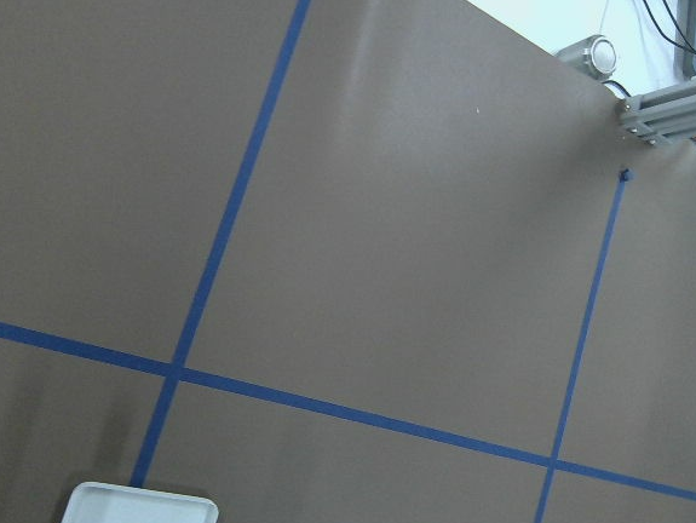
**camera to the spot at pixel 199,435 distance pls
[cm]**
~43 cm

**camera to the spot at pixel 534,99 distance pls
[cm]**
~57 cm

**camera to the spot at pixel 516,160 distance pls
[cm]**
~56 cm

